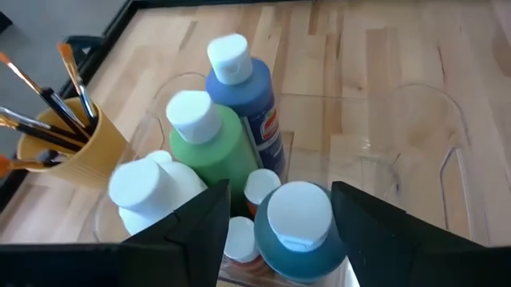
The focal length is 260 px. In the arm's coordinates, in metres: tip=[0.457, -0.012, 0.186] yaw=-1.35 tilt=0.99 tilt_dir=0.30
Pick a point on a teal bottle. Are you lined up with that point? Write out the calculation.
Teal bottle: pixel (299, 219)
Where the gripper would land if lowered vertically: (282, 193)
Error right in the image: about 0.007 m
Error up in the image: about -0.011 m
Image right, in the arm's axes = (cos(yaw), sin(yaw)) = (cos(-1.35), sin(-1.35)) = (0.219, -0.976)
Image up, in the arm's axes = (-sin(yaw), cos(yaw)) = (0.976, 0.219)
Move = error right * image right + error up * image up = 0.007 * (0.219, -0.976) + (-0.011) * (0.976, 0.219) = (-0.009, -0.009) m
New position = tip + move = (0.457, -0.012) + (-0.009, -0.009) = (0.448, -0.021) m
Distance to move = sqrt((-0.009)^2 + (-0.009)^2) = 0.013 m
Lined up (within 0.02 m)? 0.013 < 0.02, so yes
